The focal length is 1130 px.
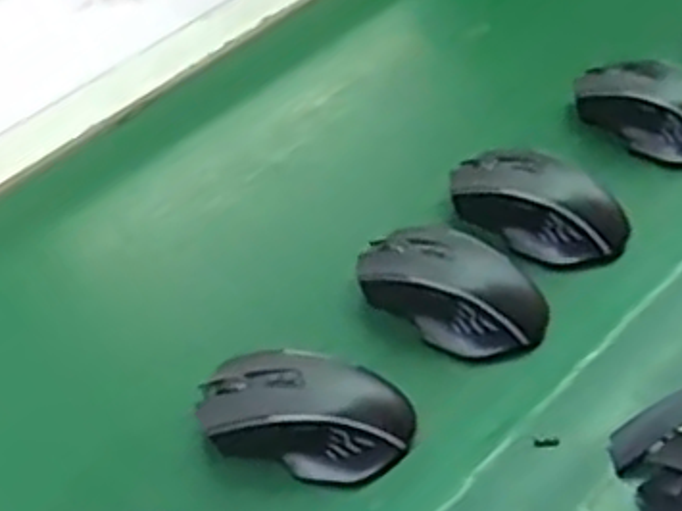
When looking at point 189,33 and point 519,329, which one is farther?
point 189,33

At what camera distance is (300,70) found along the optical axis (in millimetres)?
866

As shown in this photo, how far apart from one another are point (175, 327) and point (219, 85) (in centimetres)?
19.0

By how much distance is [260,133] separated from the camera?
2.694ft

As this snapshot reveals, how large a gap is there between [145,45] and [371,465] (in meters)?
0.500

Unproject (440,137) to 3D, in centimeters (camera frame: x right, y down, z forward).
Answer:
(7.3, -8.7, 84.5)

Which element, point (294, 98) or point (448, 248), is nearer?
point (448, 248)

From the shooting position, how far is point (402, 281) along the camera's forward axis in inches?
26.87

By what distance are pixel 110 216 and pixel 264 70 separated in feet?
0.538

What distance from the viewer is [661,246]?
0.784 meters

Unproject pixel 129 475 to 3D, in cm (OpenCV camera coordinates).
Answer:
(-15.8, 16.4, 82.5)

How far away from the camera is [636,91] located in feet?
2.642

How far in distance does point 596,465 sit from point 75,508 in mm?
414

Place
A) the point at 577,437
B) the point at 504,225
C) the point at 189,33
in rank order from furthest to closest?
1. the point at 189,33
2. the point at 504,225
3. the point at 577,437

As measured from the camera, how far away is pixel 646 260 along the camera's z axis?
0.780 meters

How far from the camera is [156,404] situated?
0.818 m

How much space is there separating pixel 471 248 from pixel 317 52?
0.876 feet

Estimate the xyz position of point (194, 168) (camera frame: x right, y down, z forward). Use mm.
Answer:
(-105, -62, 801)

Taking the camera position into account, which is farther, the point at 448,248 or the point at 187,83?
the point at 187,83

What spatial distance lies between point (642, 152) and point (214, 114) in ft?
1.009

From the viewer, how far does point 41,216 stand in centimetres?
82.7

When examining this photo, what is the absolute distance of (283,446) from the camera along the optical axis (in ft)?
1.985

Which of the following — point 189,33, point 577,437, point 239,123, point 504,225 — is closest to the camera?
point 577,437
